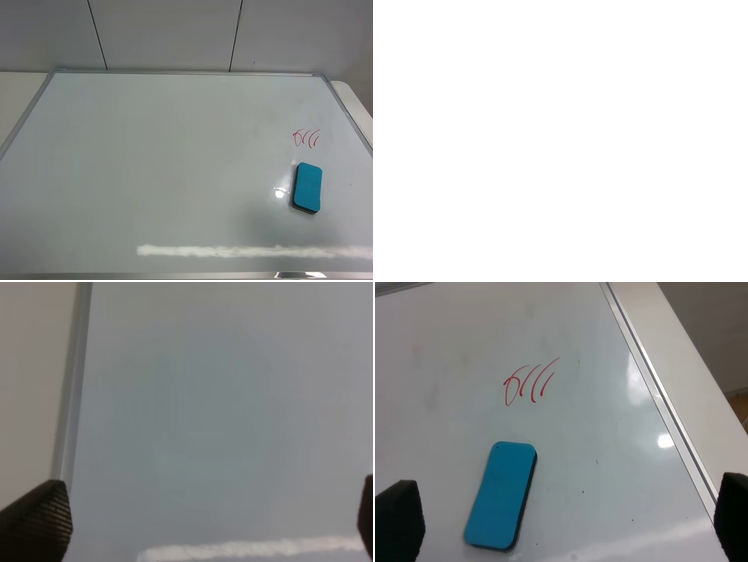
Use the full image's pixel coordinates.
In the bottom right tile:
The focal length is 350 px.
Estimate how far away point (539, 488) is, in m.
0.382
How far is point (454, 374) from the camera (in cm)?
51.3
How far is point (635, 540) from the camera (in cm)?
33.5
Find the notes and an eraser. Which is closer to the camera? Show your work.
Notes: pixel (528, 386), depth ≈ 47.8 cm
Eraser: pixel (501, 495), depth ≈ 37.5 cm
Depths: 37.5 < 47.8
Closer: eraser
